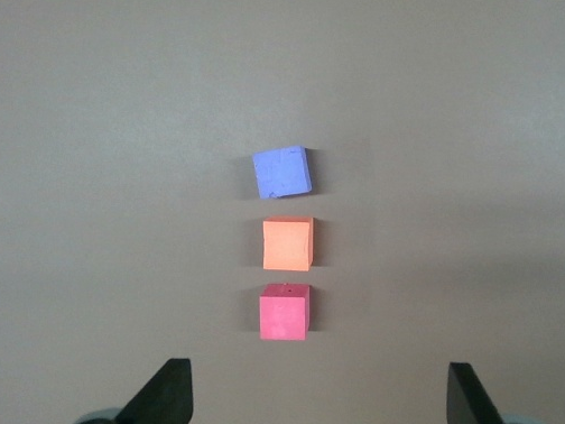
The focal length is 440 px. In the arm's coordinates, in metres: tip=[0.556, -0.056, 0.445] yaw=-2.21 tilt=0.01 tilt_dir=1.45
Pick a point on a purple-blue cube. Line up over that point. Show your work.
Purple-blue cube: at (280, 167)
Going straight down, the gripper lands at: (343, 237)
Offset right in the picture ~ -0.075 m
Offset up in the picture ~ 0.096 m
Picture right, in the arm's axes = (cos(yaw), sin(yaw)) = (cos(-2.21), sin(-2.21)) = (-0.597, -0.803)
Picture up, in the arm's axes = (-sin(yaw), cos(yaw)) = (0.803, -0.597)
Move = offset right * picture right + offset up * picture up = -0.075 * (-0.597, -0.803) + 0.096 * (0.803, -0.597) = (0.122, 0.003) m
Target = tip + move = (0.556, -0.056) + (0.122, 0.003) = (0.678, -0.053) m
Distance to move = sqrt(0.122**2 + 0.003**2) = 0.122 m
Lined up before the move (within 0.02 m)? 0.122 >= 0.02, so no
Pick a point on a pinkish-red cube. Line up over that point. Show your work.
Pinkish-red cube: at (283, 301)
Going straight down, the gripper lands at: (343, 237)
Offset right in the picture ~ -0.079 m
Offset up in the picture ~ -0.077 m
Picture right, in the arm's axes = (cos(yaw), sin(yaw)) = (cos(-2.21), sin(-2.21)) = (-0.597, -0.803)
Picture up, in the arm's axes = (-sin(yaw), cos(yaw)) = (0.803, -0.597)
Move = offset right * picture right + offset up * picture up = -0.079 * (-0.597, -0.803) + (-0.077) * (0.803, -0.597) = (-0.015, 0.109) m
Target = tip + move = (0.556, -0.056) + (-0.015, 0.109) = (0.541, 0.053) m
Distance to move = sqrt((-0.015)**2 + 0.109**2) = 0.110 m
Lined up before the move (within 0.02 m)? 0.110 >= 0.02, so no
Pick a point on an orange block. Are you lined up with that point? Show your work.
Orange block: at (288, 233)
Going straight down, the gripper lands at: (343, 237)
Offset right in the picture ~ -0.068 m
Offset up in the picture ~ 0.011 m
Picture right, in the arm's axes = (cos(yaw), sin(yaw)) = (cos(-2.21), sin(-2.21)) = (-0.597, -0.803)
Picture up, in the arm's axes = (-sin(yaw), cos(yaw)) = (0.803, -0.597)
Move = offset right * picture right + offset up * picture up = -0.068 * (-0.597, -0.803) + 0.011 * (0.803, -0.597) = (0.049, 0.048) m
Target = tip + move = (0.556, -0.056) + (0.049, 0.048) = (0.605, -0.008) m
Distance to move = sqrt(0.049**2 + 0.048**2) = 0.069 m
Lined up (within 0.02 m)? 0.069 >= 0.02, so no
